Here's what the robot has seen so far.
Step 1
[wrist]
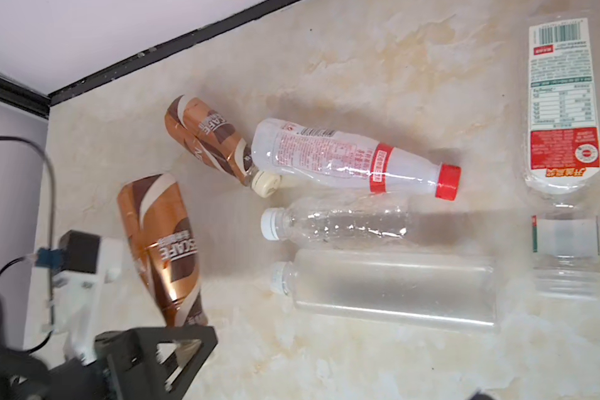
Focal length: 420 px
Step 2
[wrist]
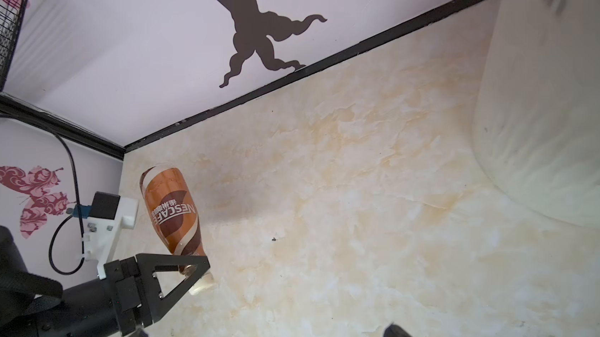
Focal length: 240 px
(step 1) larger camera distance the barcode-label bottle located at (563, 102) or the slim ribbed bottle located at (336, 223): the slim ribbed bottle
